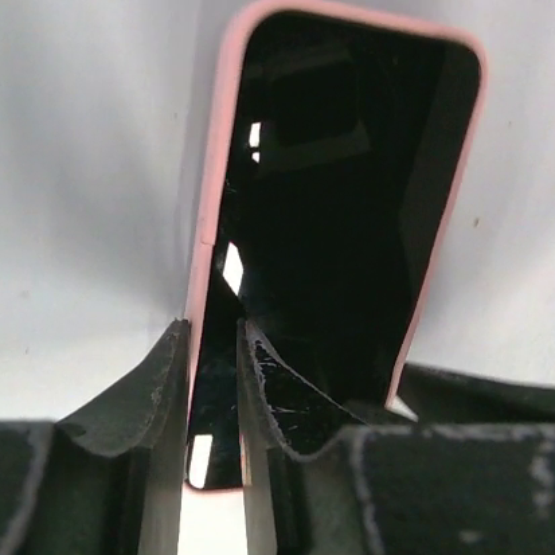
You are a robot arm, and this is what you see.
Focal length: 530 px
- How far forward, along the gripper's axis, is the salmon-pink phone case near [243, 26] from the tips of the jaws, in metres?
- 0.045m forward.
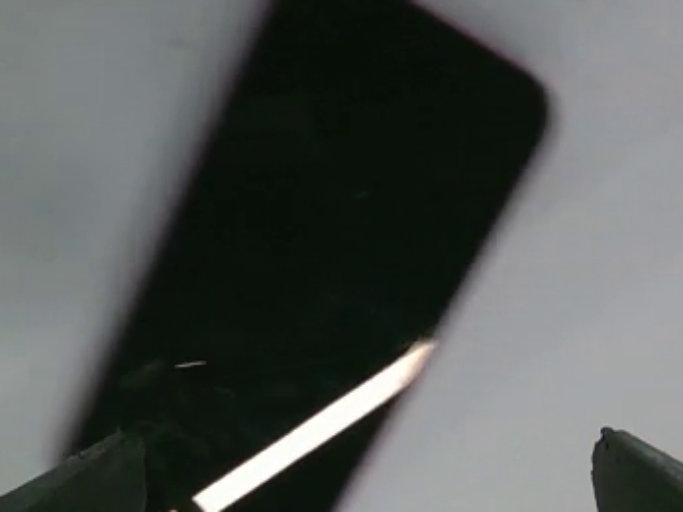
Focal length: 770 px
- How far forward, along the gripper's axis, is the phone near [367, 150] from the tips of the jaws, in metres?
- 0.065m forward.
